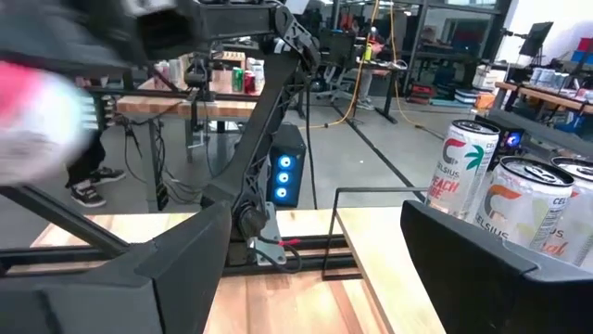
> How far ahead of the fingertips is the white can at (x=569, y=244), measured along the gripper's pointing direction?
134 millimeters
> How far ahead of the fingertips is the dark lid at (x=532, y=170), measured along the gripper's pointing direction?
147 millimeters
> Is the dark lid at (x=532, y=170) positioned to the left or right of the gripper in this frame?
right
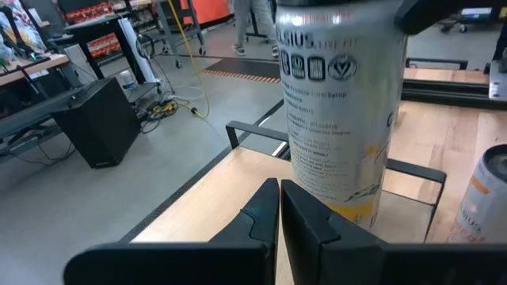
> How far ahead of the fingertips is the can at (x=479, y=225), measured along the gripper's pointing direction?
85 millimeters
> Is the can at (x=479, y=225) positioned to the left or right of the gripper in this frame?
right
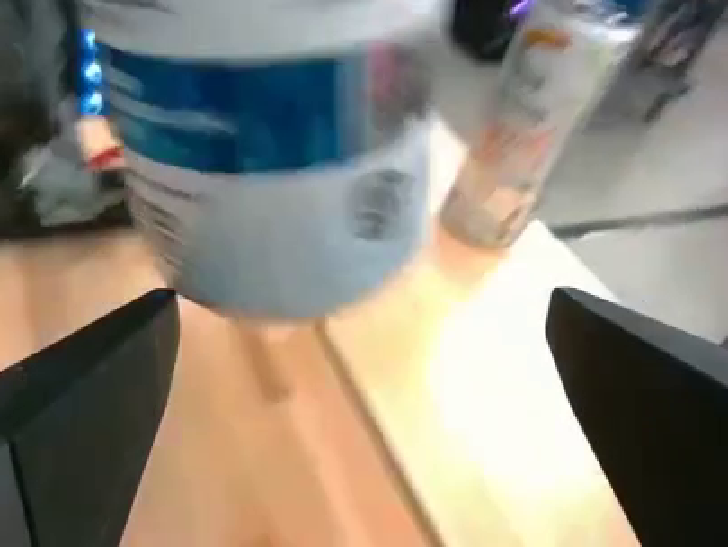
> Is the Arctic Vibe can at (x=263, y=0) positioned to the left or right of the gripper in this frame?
left
